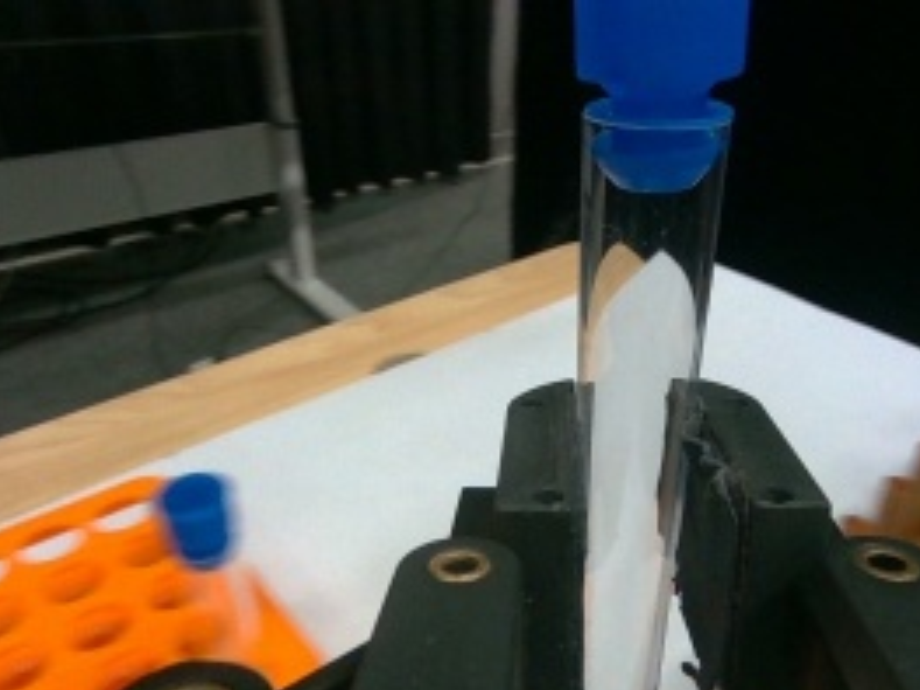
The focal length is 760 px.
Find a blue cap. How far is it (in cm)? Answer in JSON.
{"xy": [194, 499], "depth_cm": 17.1}
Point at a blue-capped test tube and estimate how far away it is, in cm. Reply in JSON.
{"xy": [655, 47], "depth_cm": 5.7}
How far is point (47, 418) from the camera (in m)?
1.40
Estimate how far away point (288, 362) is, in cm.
47.3
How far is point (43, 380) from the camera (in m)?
1.49
